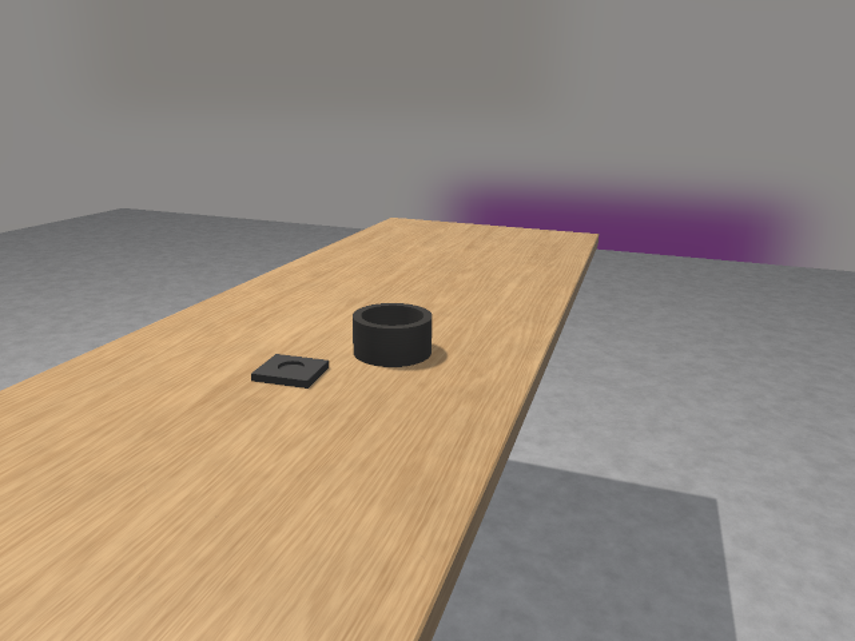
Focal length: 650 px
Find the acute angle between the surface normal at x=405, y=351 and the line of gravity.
90°
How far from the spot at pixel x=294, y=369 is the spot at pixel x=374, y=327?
10 centimetres
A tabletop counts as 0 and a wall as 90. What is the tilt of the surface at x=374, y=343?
90°
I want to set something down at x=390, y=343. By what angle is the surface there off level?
90°
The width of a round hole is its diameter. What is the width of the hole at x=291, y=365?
3 centimetres
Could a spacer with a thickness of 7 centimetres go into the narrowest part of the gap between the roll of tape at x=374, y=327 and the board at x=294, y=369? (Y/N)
N
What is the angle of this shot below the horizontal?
19°
